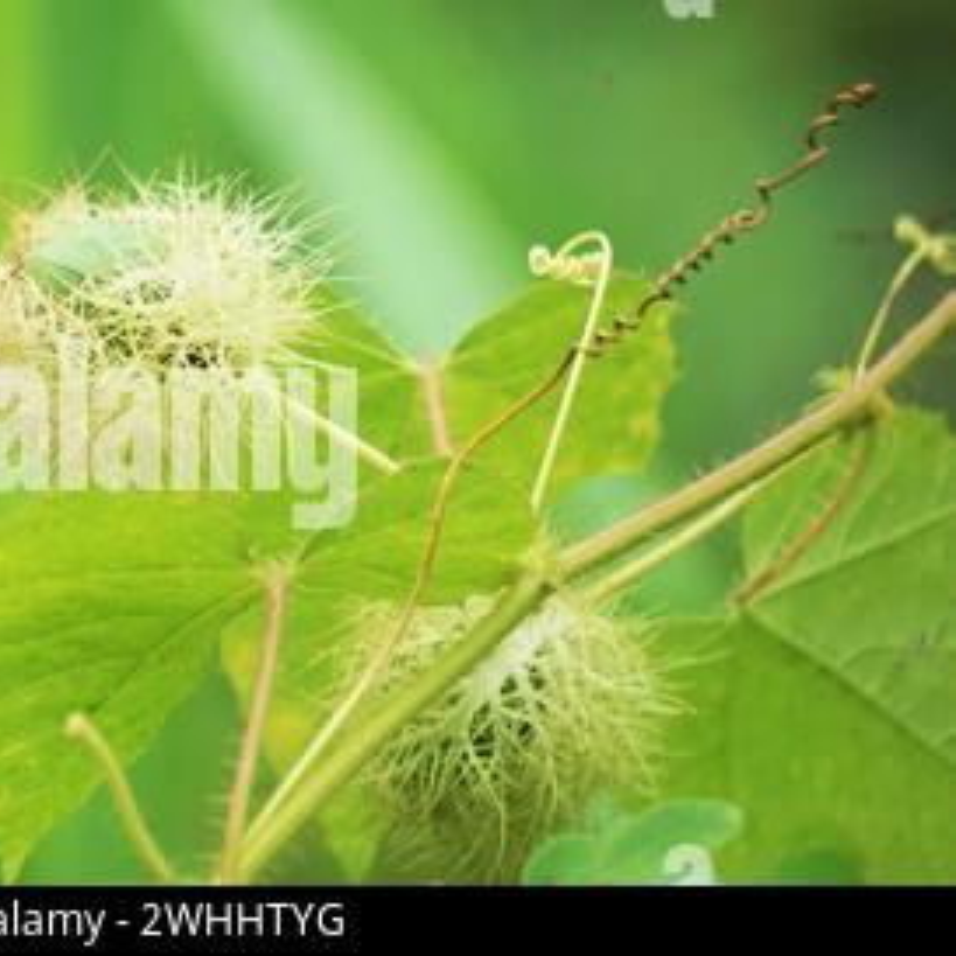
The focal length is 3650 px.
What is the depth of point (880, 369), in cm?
36.8
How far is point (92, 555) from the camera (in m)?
0.373
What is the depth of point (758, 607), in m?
0.436
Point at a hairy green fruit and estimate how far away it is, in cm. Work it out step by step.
Position in the image: (513, 733)
Edge pixels: (393, 842), (639, 642)
Apparent span = √((639 - 393)² + (842 - 642)²) = 317 px
Real span ≈ 3.4 cm
Depth = focal length · real span / apparent span = 3650 · 3.4 / 317 = 39.1 cm
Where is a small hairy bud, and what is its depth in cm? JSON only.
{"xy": [141, 281], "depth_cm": 37.4}
